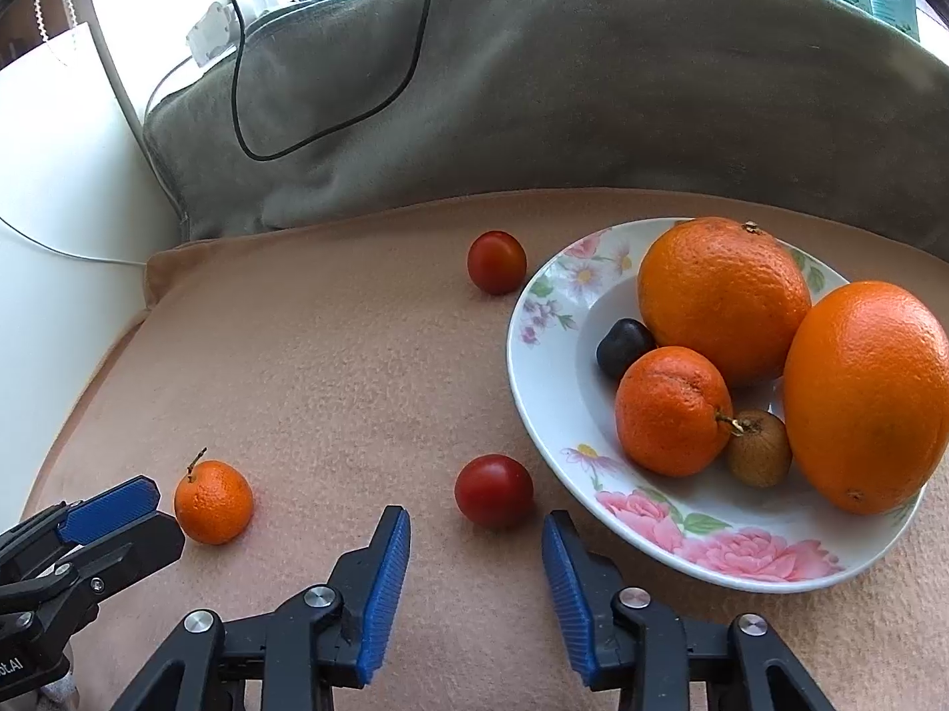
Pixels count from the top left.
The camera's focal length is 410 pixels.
(1) Which direction, left or right, is a sideways-moving arm going if it passes over the red tomato at (493, 489) before the brown fruit at (759, 450)?
Solution: Right.
(2) Viewed in portrait after a clockwise quarter-turn, does the flowered plate at (722, 531) lie toward the bottom or top?
Solution: Bottom.
(3) Which image direction, left or right, takes a centred tool toward the flowered plate at (722, 531)?
Solution: Right.
(4) With only leftward moves allowed in the camera's view, which of the red tomato at (493, 489) or the brown fruit at (759, 450) should be moved to close the gap between them?
Solution: The brown fruit.
